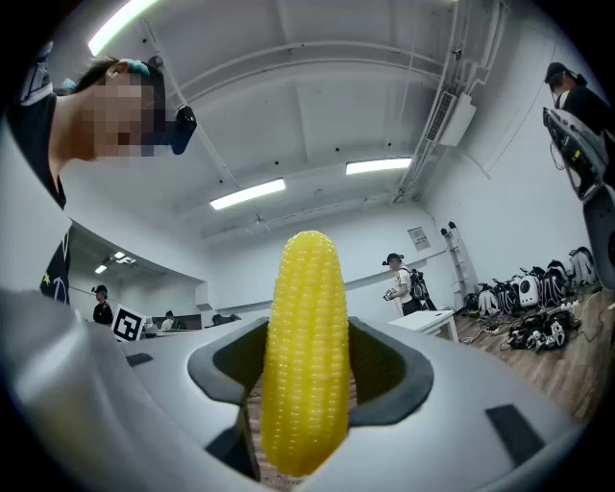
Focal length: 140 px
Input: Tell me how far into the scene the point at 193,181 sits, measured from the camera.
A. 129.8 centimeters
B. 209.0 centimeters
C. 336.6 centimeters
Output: B
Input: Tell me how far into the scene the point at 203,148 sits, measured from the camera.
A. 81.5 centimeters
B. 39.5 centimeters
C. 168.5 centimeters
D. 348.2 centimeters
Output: C
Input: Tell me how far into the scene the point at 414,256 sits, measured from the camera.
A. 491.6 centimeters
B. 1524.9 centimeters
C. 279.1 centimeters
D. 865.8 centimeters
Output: C
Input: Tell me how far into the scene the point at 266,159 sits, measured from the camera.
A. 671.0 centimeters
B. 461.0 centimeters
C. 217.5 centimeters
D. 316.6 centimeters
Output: C
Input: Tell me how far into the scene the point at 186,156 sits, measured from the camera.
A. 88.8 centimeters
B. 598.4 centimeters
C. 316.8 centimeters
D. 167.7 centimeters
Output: D
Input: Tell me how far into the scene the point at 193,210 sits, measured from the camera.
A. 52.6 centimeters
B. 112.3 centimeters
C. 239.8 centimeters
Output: C
